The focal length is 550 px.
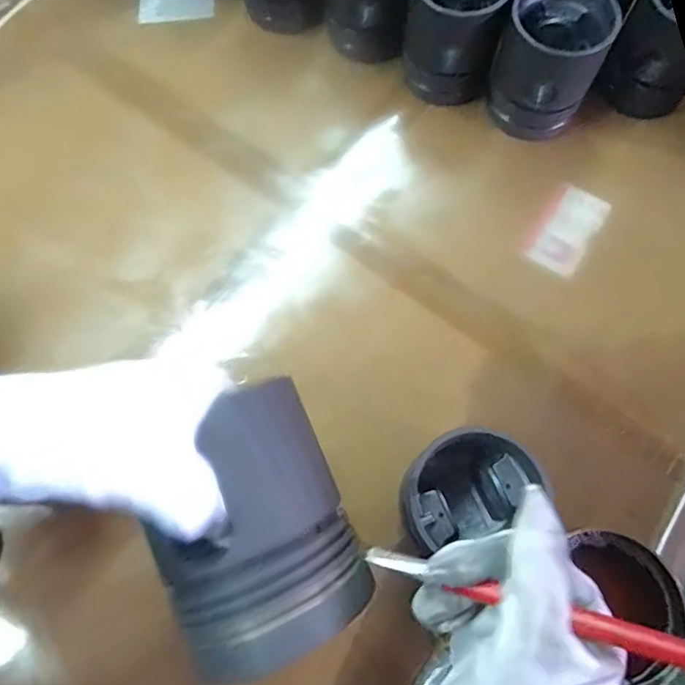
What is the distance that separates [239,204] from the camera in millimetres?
537

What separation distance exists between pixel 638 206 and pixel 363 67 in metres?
0.322

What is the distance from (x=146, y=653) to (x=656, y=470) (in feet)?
1.409

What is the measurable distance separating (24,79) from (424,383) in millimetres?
565

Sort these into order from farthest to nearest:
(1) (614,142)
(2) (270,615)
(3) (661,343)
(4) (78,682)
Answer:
(1) (614,142) → (3) (661,343) → (4) (78,682) → (2) (270,615)

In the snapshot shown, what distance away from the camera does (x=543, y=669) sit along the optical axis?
0.198 meters

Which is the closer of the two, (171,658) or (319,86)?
(171,658)

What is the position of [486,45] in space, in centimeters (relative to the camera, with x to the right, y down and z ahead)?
(13.5, -27.8, 50.8)

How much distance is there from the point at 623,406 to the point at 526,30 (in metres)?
0.350

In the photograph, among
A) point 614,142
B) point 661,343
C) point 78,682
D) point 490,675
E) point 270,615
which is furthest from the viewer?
point 614,142

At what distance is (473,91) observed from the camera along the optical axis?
1.834 ft

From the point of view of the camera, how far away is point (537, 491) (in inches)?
9.41

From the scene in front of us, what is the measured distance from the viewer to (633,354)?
0.483 meters

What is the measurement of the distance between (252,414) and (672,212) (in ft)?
1.647

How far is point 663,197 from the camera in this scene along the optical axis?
543 millimetres

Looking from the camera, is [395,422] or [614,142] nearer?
[395,422]

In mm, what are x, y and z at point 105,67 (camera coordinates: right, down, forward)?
(-267, -310, 615)

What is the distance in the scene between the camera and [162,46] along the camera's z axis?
0.619m

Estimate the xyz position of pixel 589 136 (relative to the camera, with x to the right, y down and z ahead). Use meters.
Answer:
(0.254, -0.212, 0.558)

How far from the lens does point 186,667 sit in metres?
0.415

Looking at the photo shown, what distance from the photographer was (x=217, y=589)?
225 mm

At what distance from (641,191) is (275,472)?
497 mm

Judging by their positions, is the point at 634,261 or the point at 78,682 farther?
the point at 634,261
